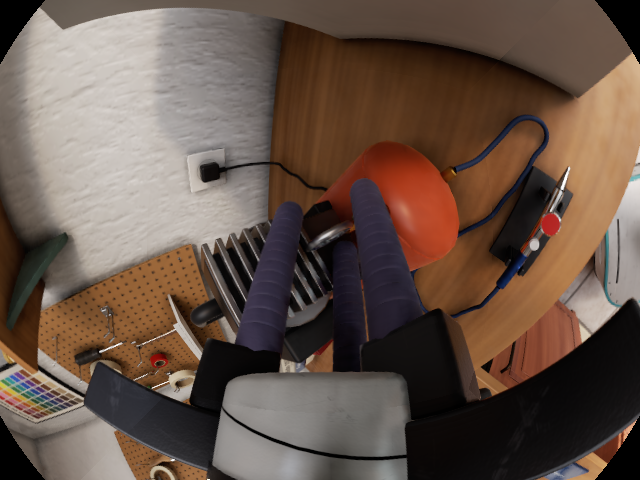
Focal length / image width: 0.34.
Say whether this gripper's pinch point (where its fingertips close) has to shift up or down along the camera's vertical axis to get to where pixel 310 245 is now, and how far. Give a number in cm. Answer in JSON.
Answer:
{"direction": "down", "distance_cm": 1.9}

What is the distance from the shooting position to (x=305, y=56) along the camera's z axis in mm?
311

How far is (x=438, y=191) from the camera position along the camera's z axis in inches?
6.45

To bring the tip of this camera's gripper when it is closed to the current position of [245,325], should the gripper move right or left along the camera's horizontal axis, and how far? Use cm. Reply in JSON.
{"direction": "left", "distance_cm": 3.3}

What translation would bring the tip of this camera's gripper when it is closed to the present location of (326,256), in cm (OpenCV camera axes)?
(-0.4, 2.8, 1.4)

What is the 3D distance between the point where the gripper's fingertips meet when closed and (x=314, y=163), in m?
0.29

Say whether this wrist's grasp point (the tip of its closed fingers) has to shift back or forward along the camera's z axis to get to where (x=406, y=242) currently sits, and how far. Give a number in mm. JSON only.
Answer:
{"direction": "forward", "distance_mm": 19}

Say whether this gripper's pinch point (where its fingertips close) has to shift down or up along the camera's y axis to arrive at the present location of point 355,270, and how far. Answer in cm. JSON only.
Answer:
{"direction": "down", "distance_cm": 3.4}

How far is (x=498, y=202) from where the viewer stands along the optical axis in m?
0.20

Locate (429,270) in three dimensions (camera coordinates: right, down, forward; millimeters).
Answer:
(164, 46, 300)

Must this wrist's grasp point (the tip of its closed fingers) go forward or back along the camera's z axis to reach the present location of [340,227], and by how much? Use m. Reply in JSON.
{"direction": "back", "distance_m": 0.028}

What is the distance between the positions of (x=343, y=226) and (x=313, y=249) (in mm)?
25

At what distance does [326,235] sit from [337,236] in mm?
27

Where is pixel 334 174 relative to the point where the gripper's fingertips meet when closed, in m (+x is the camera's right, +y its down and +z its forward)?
(0.017, -0.099, 0.236)

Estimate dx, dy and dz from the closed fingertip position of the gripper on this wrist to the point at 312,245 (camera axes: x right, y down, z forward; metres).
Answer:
(-0.012, 0.019, -0.025)

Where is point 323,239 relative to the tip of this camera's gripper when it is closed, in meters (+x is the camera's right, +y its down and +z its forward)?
(-0.006, 0.016, -0.029)

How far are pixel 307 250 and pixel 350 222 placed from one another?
0.093 feet

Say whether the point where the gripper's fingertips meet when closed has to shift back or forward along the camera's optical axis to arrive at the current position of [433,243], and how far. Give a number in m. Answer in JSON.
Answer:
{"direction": "forward", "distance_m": 0.018}

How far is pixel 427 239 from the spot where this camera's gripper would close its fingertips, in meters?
0.08

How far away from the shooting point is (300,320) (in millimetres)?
167
